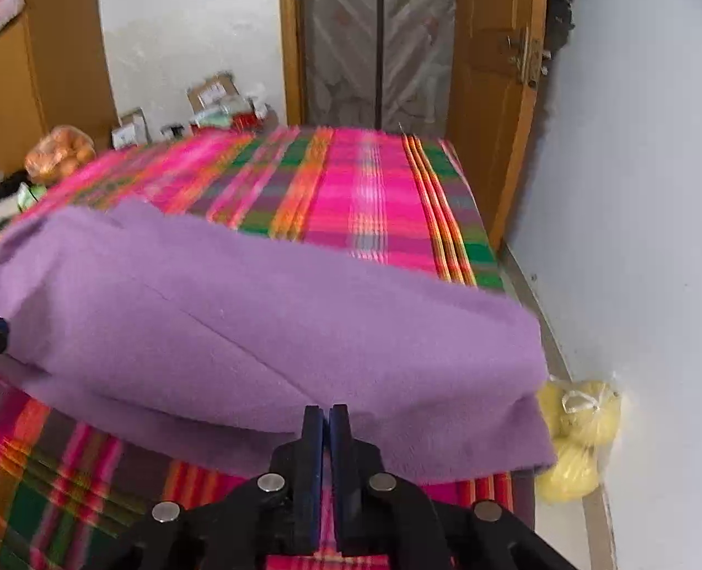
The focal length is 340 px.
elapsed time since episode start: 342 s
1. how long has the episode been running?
342 seconds
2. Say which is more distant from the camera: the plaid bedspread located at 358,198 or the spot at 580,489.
the spot at 580,489
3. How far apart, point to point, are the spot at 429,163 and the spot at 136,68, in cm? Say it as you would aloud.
one hundred seventy-one centimetres
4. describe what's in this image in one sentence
A black gripper is in front of a purple cloth laid on a brightly colored plaid cover, with an open wooden door and some clutter in the background.
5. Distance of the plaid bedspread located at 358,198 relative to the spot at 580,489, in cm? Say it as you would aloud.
eighty-five centimetres
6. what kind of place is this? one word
Bedroom
